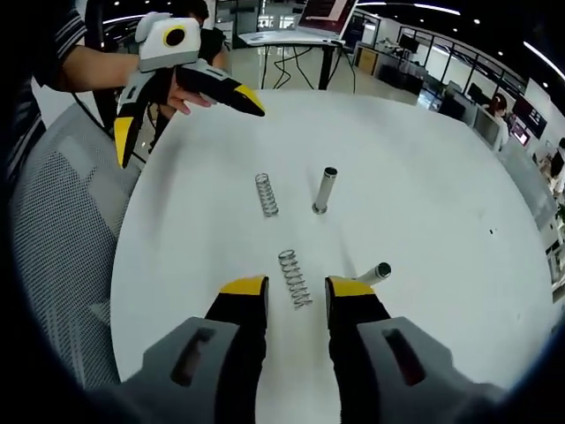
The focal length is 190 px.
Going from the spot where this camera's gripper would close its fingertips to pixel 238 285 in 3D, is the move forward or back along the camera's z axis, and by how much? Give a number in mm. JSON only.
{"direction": "back", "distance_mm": 26}

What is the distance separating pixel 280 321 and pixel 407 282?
136mm

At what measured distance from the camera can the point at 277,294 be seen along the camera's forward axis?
0.15 meters

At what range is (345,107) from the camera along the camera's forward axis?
0.43 m

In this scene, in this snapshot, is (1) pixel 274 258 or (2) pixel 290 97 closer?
(1) pixel 274 258

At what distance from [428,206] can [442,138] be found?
42.2 cm

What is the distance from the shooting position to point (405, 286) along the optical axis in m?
0.15

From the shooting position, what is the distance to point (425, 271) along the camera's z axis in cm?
16.5

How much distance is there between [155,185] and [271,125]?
22.2 cm

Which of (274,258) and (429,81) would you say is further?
(429,81)

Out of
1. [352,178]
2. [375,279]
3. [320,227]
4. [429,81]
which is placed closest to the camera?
[375,279]

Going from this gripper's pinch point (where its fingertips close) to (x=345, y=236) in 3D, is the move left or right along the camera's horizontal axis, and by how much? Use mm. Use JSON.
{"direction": "right", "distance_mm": 54}

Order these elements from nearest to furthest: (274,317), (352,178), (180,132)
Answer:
(274,317), (352,178), (180,132)

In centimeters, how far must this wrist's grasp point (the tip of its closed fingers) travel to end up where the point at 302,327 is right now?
4.2

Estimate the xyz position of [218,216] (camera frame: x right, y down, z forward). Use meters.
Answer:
(-0.078, 0.016, 0.192)

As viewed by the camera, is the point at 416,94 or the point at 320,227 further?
the point at 416,94

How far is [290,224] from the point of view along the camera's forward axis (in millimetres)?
195

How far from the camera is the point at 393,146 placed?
1.087ft

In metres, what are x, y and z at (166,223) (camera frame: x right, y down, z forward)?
(-0.141, 0.024, 0.178)

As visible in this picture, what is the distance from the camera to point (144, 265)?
0.14 metres

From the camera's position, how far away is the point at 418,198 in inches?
9.55

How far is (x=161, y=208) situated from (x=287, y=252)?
15.9cm

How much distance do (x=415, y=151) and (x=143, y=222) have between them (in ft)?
1.64

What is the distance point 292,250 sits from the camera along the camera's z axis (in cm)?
17.6

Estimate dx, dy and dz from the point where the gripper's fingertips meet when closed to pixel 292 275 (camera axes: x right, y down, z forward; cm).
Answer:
(-0.2, 0.4, 3.4)

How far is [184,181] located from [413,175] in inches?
14.29

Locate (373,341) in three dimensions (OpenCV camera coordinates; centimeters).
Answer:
(2.9, 4.8, 4.6)
